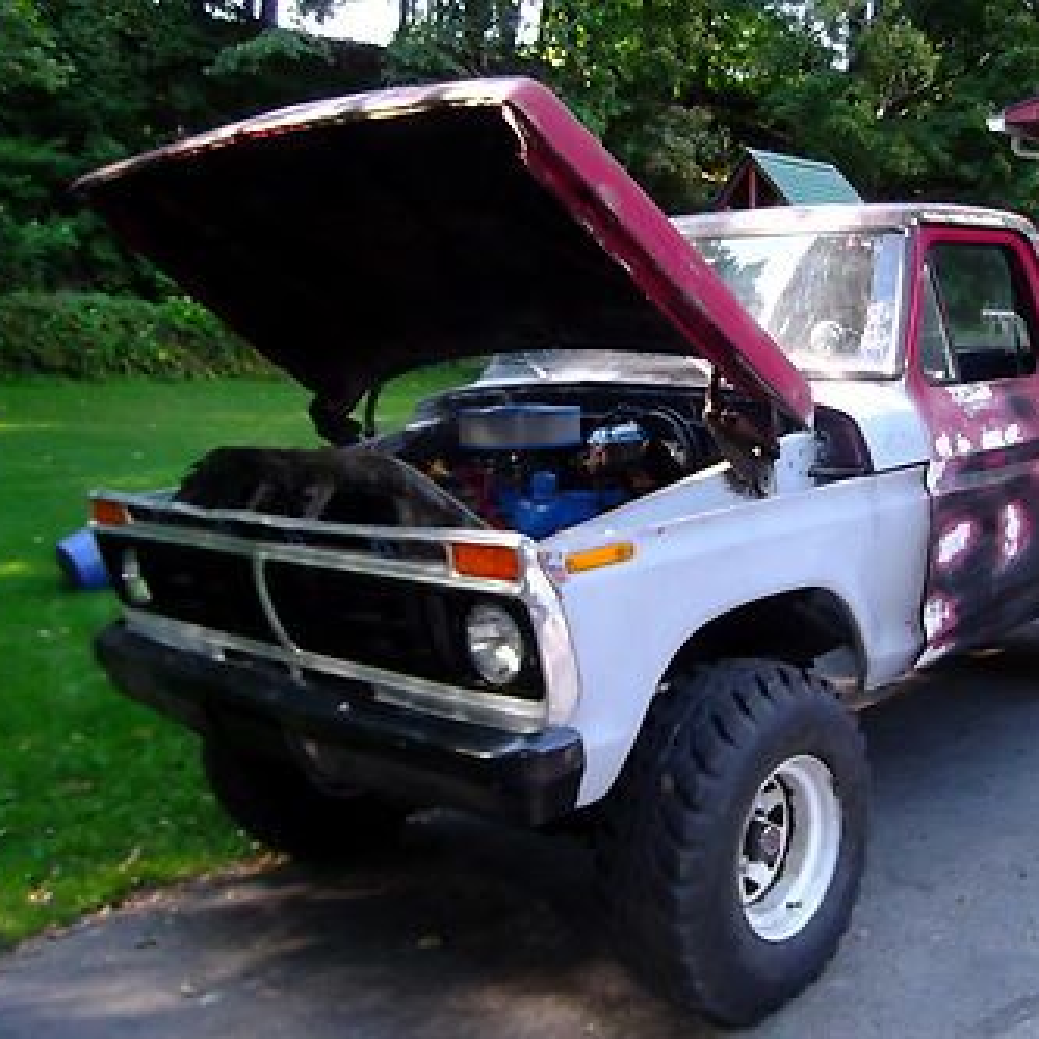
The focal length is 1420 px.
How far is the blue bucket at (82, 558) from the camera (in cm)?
736.3
